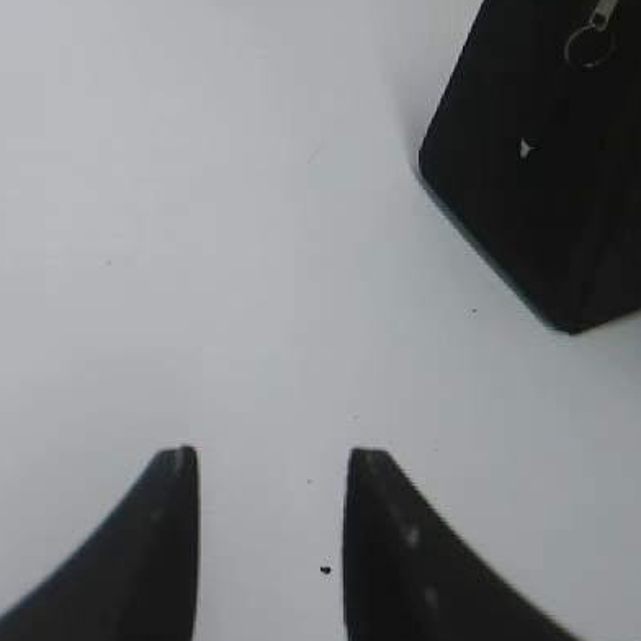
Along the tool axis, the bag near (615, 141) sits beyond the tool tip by 253 millimeters.
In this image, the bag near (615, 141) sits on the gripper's right.
